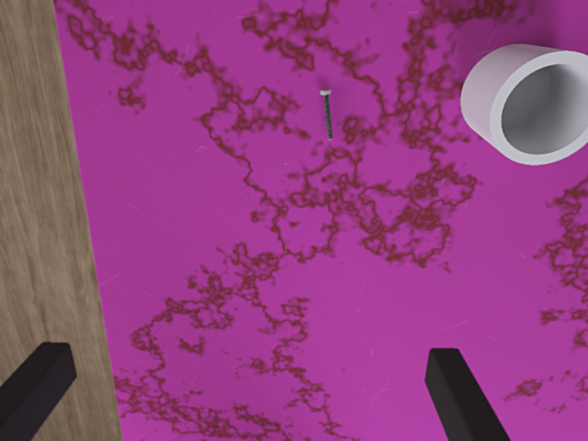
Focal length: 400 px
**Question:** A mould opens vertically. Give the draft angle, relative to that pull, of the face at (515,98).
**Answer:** Around 90°

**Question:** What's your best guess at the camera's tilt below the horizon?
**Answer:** Around 62°

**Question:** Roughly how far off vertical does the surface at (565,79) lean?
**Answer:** Around 0°

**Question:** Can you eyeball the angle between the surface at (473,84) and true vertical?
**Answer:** Around 0°

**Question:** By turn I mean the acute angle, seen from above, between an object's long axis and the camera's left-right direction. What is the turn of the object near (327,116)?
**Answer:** Around 82°

